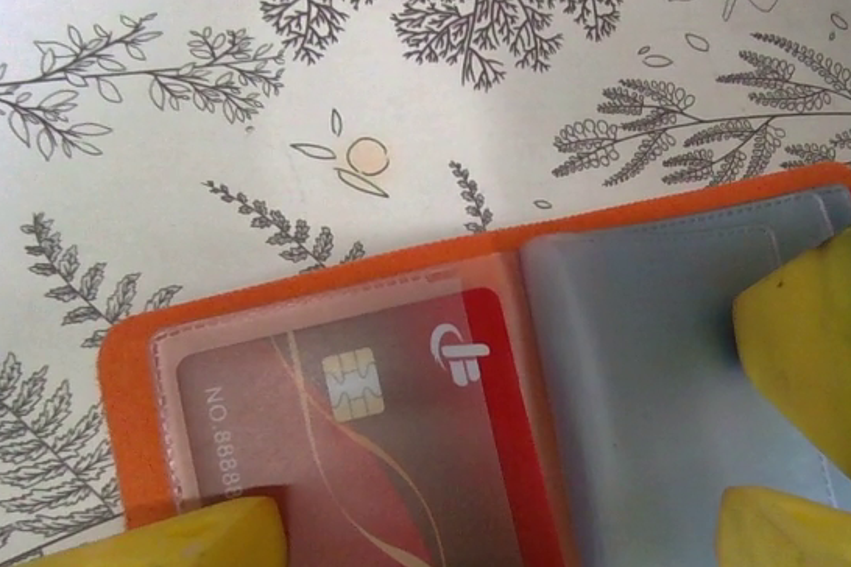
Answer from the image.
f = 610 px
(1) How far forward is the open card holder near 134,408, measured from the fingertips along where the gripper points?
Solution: approx. 0.4 in
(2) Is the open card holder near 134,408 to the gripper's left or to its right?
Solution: left
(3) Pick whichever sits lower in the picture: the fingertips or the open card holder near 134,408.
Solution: the fingertips
